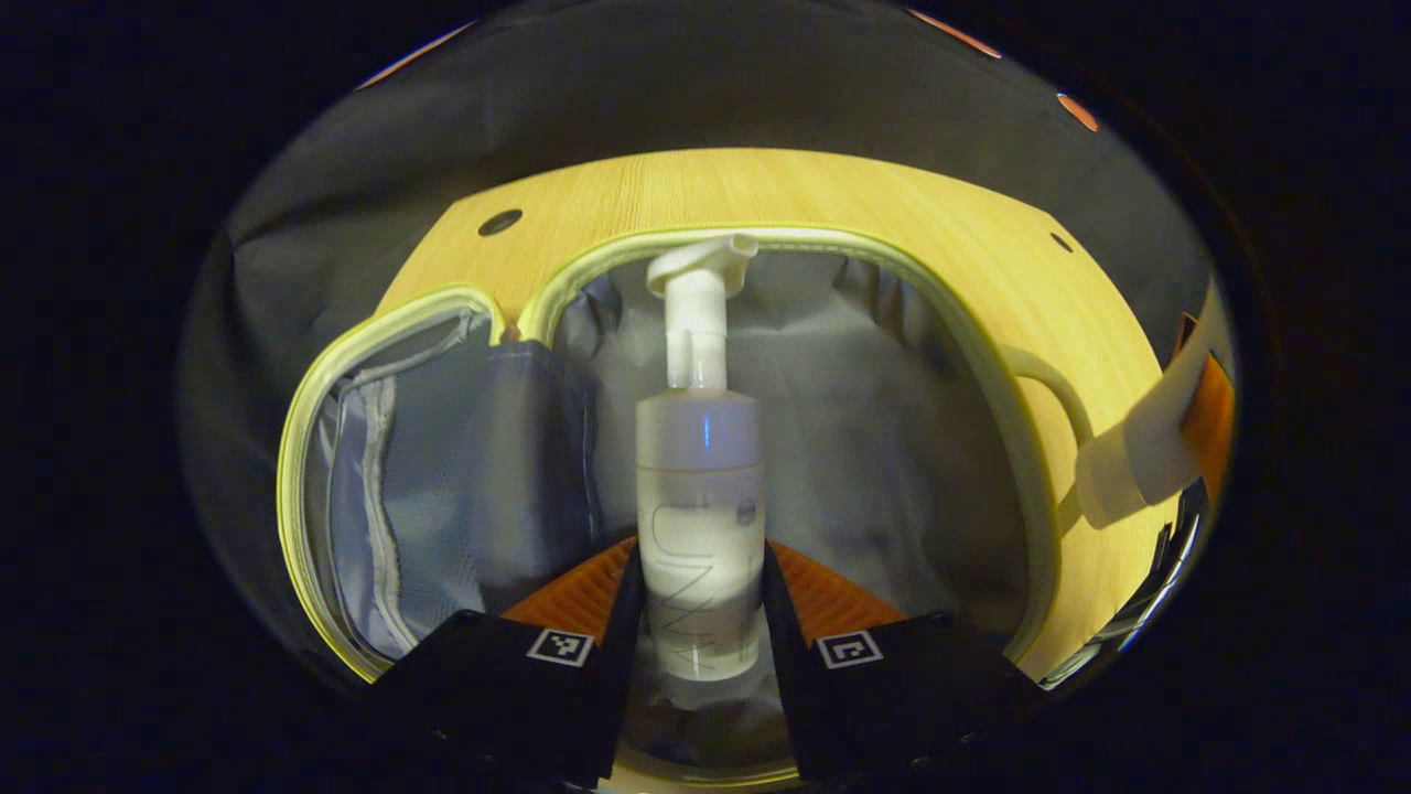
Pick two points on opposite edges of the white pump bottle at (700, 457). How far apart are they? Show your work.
Physical span ≈ 4.1 cm
Edge pixels: (636, 459), (760, 456)
Apparent span = √((760 − 636)² + (459 − 456)²) = 124 px
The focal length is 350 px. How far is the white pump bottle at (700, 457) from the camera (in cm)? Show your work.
Depth = focal length × physical span / apparent span = 350 × 4.1 / 124 = 11.6 cm
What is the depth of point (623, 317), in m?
0.223
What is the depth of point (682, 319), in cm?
11.4
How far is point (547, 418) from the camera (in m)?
0.154
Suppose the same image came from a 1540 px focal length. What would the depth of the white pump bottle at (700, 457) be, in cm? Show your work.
Depth = focal length × physical span / apparent span = 1540 × 4.1 / 124 = 50.9 cm
